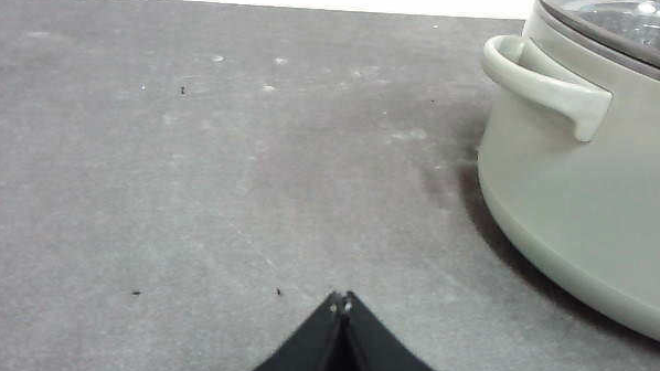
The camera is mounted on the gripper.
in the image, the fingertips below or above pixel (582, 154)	below
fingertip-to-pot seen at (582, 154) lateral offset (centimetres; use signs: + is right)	11.2
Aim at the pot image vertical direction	up
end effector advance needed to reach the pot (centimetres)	11.4
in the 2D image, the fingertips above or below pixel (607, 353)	above
